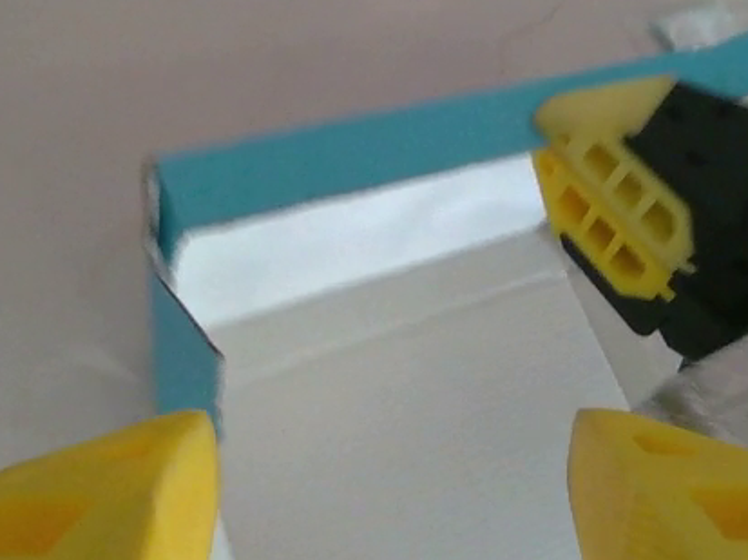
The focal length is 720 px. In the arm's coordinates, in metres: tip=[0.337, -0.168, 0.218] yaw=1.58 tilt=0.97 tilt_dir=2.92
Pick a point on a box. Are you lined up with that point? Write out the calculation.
Box: pixel (366, 301)
Spot straight below the gripper: (230, 518)
Error right in the image ≈ 0.053 m
Error up in the image ≈ 0.088 m
Image right, in the arm's axes = (cos(yaw), sin(yaw)) = (cos(1.58), sin(1.58)) = (-0.009, 1.000)
Image up, in the arm's axes = (-sin(yaw), cos(yaw)) = (-1.000, -0.009)
Move = error right · image right + error up · image up = 0.053 · (-0.009, 1.000) + 0.088 · (-1.000, -0.009) = (-0.088, 0.052) m
Goal = tip + move = (0.337, -0.168) + (-0.088, 0.052) = (0.249, -0.116) m
Distance to move = √((-0.088)² + 0.052²) = 0.102 m
Lined up (within 0.02 m)? 0.102 ≥ 0.02, so no
